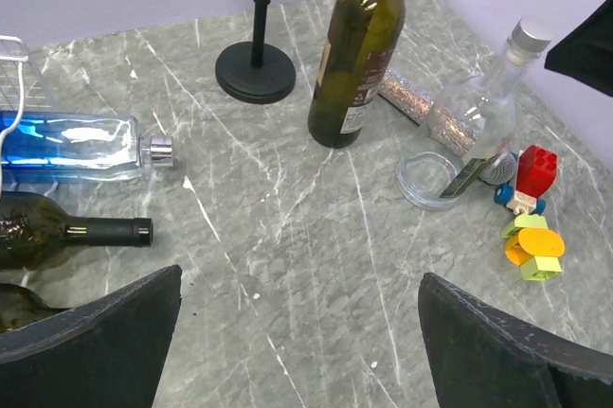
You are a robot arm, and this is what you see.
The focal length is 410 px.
- In a Cartesian frame with y pointing up over the image, would subtracting the y of the dark green wine bottle at 5,307 from the y of the labelled bottle at 465,132 give a negative or positive number?
- Positive
- If someone blew on the labelled bottle at 465,132 from the side facing the middle of the photo, which way would it drift in the image, right or left?
- Right
- In a horizontally flipped copy of this photo, is the dark green wine bottle at 5,307 to the left or right of the labelled bottle at 465,132?
- Right
- I want to add a text label beside the dark green wine bottle at 5,307 on its side facing the gripper. Should it go to the left or right of the dark green wine bottle at 5,307?
- Right
